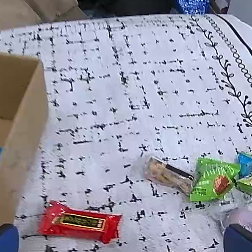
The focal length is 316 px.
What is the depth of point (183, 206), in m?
0.294
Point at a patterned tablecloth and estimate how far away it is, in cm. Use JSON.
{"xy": [146, 89], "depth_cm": 38.8}
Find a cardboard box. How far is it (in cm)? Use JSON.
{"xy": [24, 123], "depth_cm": 24.7}
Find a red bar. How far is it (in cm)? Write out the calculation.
Position in the image: (80, 221)
Edge pixels: (42, 217), (118, 228)
Size in pixels = √((118 - 42)² + (228 - 217)²) = 77 px
Actual size ≈ 7.0 cm
Distance from the camera = focal length × actual size / size in pixels = 316 × 7.0 / 77 = 28.7 cm
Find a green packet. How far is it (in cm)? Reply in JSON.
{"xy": [212, 180], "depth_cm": 28.1}
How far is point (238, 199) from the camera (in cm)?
30.0
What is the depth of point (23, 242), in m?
0.269
